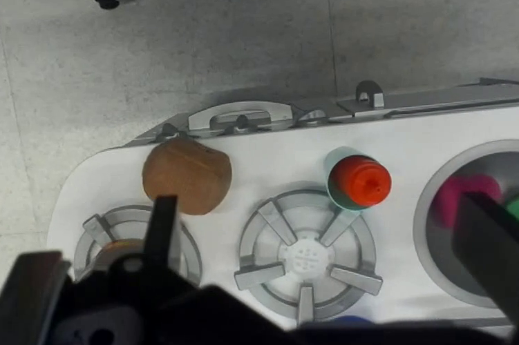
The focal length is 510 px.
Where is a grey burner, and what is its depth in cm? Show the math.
Pixel: (307, 253)
Edge pixels: (239, 269), (373, 242)
Size in the image = sqrt((373 - 239)^2 + (269 - 242)^2) = 137 px
Actual size ≈ 13.3 cm
Depth = focal length * actual size / size in the image = 510 * 13.3 / 137 = 49.5 cm
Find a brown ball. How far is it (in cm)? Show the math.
Pixel: (187, 168)
Edge pixels: (146, 160), (226, 192)
Size in the image = sqrt((226 - 146)^2 + (192 - 160)^2) = 86 px
Actual size ≈ 7.6 cm
Depth = focal length * actual size / size in the image = 510 * 7.6 / 86 = 45.1 cm
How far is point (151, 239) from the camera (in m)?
0.125
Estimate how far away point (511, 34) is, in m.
0.880
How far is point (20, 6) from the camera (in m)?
0.945
